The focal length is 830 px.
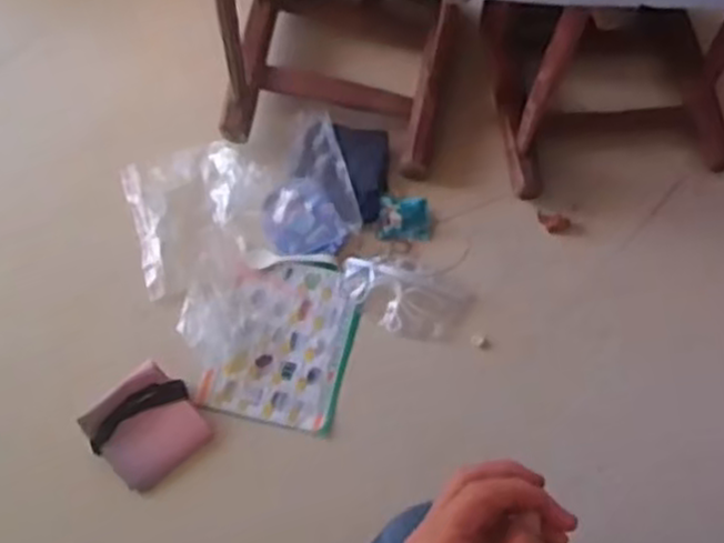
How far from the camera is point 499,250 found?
1019 mm

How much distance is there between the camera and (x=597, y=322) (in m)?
1.002

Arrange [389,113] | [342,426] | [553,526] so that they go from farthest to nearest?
[389,113]
[342,426]
[553,526]

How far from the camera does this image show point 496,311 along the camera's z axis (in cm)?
100.2

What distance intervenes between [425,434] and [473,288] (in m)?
0.187

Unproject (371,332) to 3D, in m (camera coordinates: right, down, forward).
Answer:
(0.012, 0.074, 1.009)

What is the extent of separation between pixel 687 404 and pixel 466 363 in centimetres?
26.8

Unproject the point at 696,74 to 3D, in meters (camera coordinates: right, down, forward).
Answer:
(0.433, -0.254, 1.066)

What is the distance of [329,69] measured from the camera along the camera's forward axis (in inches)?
45.28

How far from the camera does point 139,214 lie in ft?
3.488

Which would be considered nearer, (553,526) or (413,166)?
(553,526)

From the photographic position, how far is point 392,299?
101.2 centimetres

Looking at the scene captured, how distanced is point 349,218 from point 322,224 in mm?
34

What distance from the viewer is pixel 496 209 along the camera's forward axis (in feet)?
3.436

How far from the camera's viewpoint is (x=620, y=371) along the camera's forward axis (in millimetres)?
976

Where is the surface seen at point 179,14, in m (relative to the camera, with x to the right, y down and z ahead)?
(-0.290, -0.408, 1.362)

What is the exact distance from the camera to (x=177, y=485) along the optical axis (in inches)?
38.59

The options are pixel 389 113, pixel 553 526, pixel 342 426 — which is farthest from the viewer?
pixel 389 113

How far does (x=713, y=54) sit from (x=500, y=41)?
0.268 m

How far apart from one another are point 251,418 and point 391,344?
0.611 ft

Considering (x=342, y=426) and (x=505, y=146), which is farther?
(x=505, y=146)

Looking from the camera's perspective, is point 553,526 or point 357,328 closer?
point 553,526

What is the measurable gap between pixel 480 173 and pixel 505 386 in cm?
28.6
